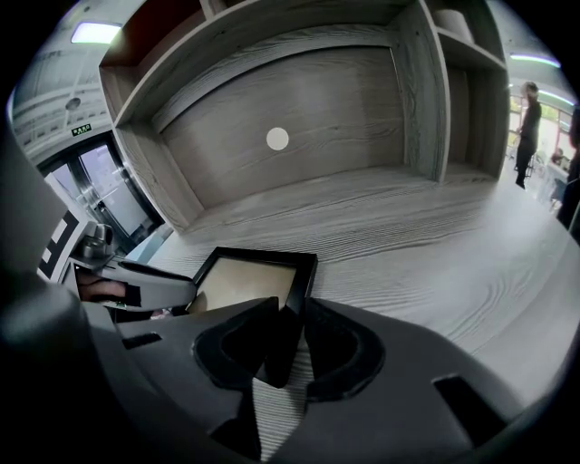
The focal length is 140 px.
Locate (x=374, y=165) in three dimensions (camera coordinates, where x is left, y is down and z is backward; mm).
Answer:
(-208, -162, -292)

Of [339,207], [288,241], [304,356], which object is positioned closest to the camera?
[304,356]

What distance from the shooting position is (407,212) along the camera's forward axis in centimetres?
15.1

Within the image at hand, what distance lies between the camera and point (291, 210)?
23.7 cm

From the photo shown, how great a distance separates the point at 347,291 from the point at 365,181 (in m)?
0.227

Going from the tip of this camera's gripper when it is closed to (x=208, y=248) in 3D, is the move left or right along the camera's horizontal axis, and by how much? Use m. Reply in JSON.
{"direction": "left", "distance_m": 0.141}

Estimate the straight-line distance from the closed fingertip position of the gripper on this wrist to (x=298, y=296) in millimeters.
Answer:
17

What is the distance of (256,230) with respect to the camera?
221mm

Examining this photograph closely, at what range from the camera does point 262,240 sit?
197mm

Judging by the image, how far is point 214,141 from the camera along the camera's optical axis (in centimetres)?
28.5

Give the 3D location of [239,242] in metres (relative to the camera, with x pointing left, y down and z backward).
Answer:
(0.082, 0.019, -0.209)

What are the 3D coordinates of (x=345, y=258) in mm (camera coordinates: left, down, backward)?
(-56, 29, -133)

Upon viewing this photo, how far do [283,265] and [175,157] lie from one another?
1.486 ft

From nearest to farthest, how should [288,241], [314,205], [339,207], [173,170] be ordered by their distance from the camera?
[288,241]
[339,207]
[314,205]
[173,170]

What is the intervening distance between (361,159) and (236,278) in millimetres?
354

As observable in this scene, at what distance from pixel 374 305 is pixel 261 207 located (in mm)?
259

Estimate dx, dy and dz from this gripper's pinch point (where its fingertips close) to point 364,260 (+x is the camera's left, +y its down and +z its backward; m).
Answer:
(-0.080, -0.023, -0.018)

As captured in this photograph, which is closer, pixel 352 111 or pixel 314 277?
pixel 314 277

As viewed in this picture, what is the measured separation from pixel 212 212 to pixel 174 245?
0.138m

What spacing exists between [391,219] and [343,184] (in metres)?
0.138

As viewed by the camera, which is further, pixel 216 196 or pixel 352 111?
pixel 216 196

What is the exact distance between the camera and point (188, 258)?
21.8 centimetres

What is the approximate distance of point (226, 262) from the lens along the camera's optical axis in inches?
6.19

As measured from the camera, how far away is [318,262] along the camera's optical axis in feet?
0.460

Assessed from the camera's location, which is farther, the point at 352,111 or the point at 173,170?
the point at 173,170

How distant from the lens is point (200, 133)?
26.9cm

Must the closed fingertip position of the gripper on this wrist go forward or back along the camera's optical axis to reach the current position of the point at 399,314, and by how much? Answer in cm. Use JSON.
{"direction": "back", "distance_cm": 2.8}
